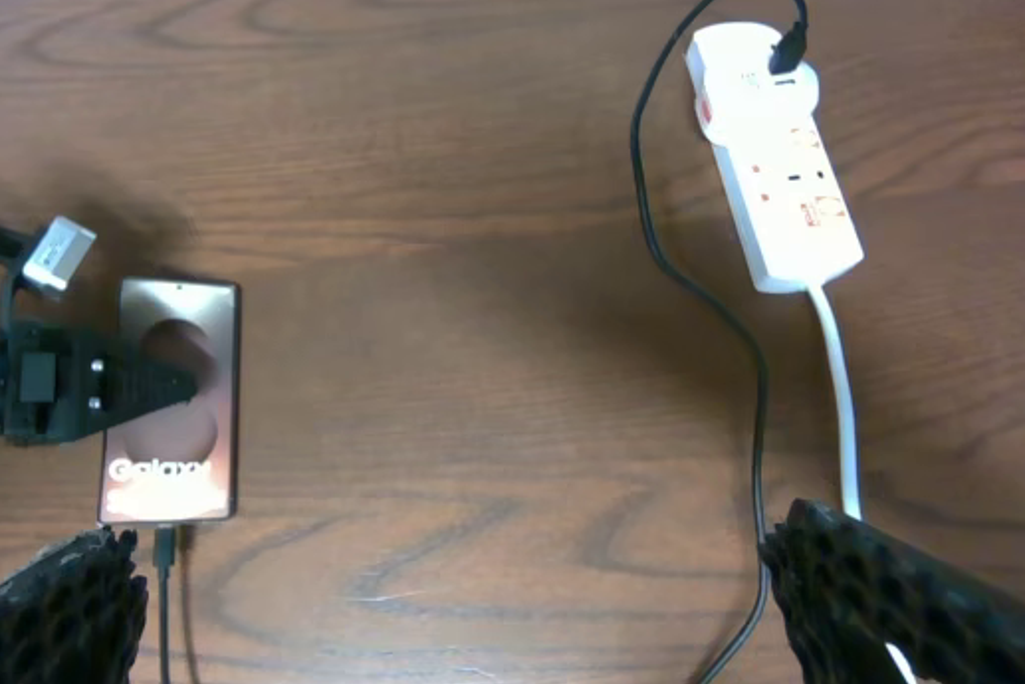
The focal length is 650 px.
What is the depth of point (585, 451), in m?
0.398
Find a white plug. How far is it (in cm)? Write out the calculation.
Position in the image: (754, 106)
Edge pixels: (719, 168), (820, 141)
Size in the image = √((820 - 719)² + (168 - 141)²) = 105 px
Physical size ≈ 6.6 cm
Depth = focal length · physical size / size in the image = 650 · 6.6 / 105 = 40.9 cm
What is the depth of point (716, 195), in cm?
44.9
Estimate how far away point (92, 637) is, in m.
0.082
